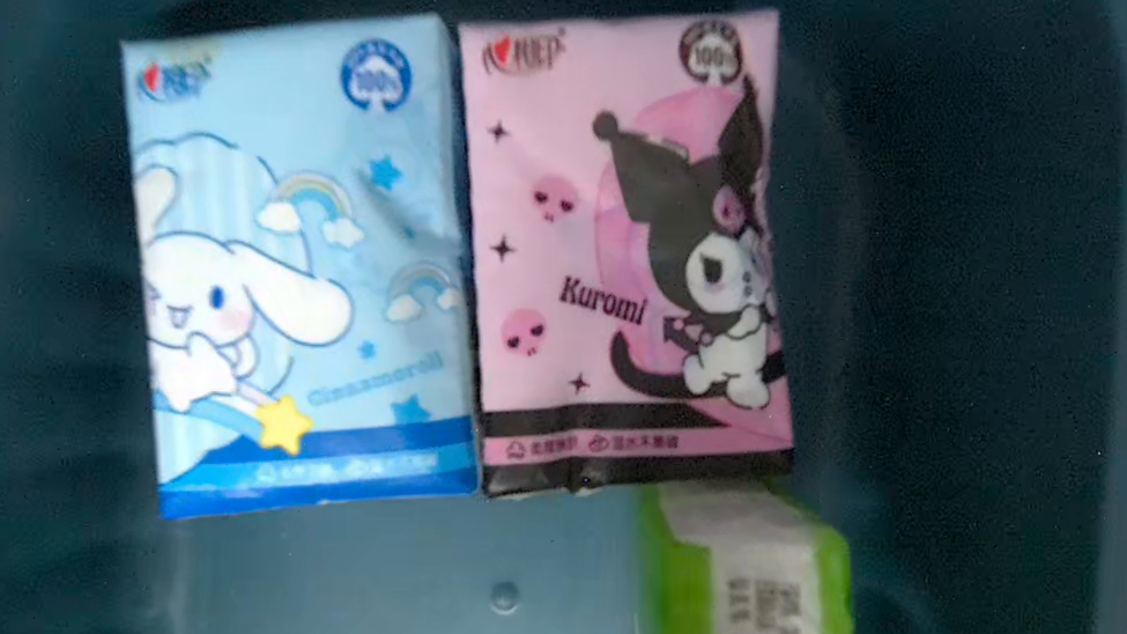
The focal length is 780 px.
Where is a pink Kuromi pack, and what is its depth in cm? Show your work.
Pixel: (617, 116)
Opposite edges: (476, 260), (771, 246)
Apparent size = sqrt((771 - 476)^2 + (260 - 246)^2) = 295 px
Real size ≈ 4.8 cm
Distance = focal length * real size / apparent size = 780 * 4.8 / 295 = 12.7 cm
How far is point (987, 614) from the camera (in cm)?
12.1
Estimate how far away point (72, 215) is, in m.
0.127
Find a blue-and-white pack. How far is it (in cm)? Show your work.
Pixel: (302, 241)
Opposite edges: (143, 280), (464, 252)
Apparent size = sqrt((464 - 143)^2 + (280 - 252)^2) = 322 px
Real size ≈ 5.1 cm
Distance = focal length * real size / apparent size = 780 * 5.1 / 322 = 12.4 cm
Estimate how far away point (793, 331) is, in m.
0.157
